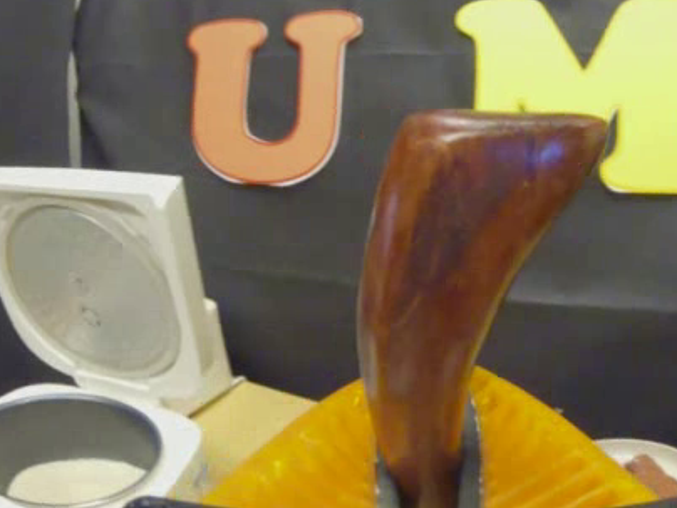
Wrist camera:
In the real scene, point (171,148) and point (565,4) are separated by 677 mm, point to point.
Of point (506,161) and point (79,418), the camera is farther from point (79,418).
Between point (547,485) and the cooker at (51,485), the one that lies farther from the camera is the cooker at (51,485).
Point (200,91) sits 826 mm from the camera.
